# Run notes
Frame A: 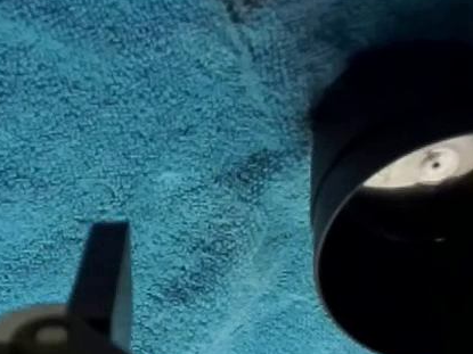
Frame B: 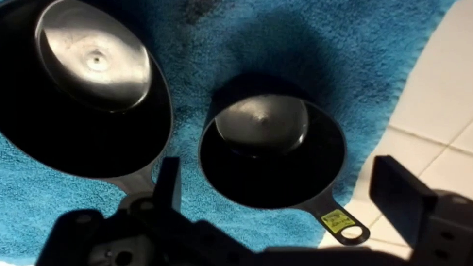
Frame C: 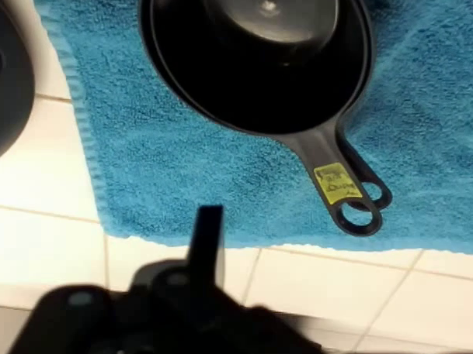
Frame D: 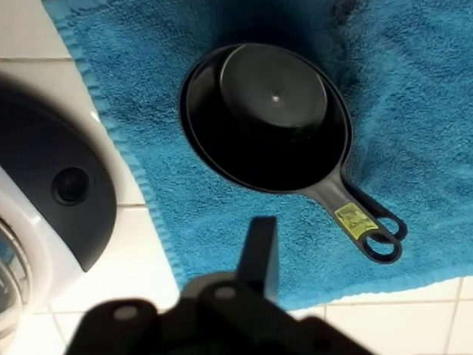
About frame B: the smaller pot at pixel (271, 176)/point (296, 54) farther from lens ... the smaller pot at pixel (271, 176)
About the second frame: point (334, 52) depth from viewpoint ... 20.7 cm
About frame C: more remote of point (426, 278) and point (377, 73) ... point (426, 278)
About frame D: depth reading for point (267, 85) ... 33.1 cm
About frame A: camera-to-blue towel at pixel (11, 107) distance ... 24.9 cm
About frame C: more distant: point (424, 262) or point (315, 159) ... point (424, 262)
